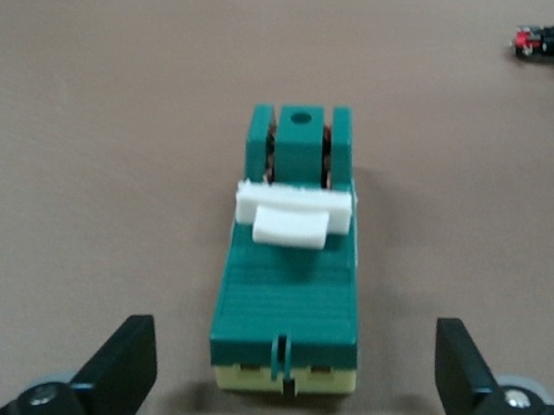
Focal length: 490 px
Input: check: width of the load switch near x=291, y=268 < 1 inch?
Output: no
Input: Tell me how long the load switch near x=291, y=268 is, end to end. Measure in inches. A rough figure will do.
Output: 4
